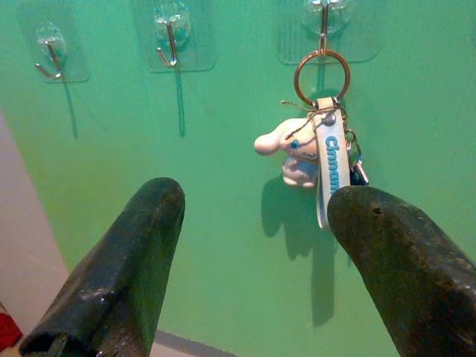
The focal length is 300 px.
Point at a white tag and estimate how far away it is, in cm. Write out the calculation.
Location: (335, 175)
Opposite edges: (319, 169), (348, 167)
Size in the image = √((348 - 319)² + (169 - 167)²) = 29 px
Physical size ≈ 1.4 cm
Distance = focal length · physical size / size in the image = 300 · 1.4 / 29 = 14.5 cm
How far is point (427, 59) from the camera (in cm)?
13.1
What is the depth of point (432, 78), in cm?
13.3
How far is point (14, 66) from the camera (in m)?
0.223
